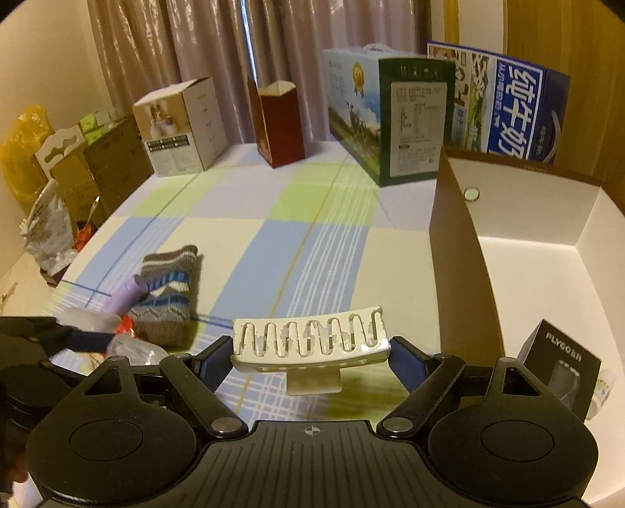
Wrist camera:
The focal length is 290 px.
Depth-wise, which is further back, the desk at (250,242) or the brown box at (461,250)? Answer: The desk
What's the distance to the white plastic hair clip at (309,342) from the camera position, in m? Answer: ~0.131 m
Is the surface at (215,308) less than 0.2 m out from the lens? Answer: No
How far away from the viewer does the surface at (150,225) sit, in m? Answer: ~0.440 m
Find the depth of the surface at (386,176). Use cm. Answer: ~41.9 cm
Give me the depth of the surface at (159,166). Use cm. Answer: ~54.5 cm
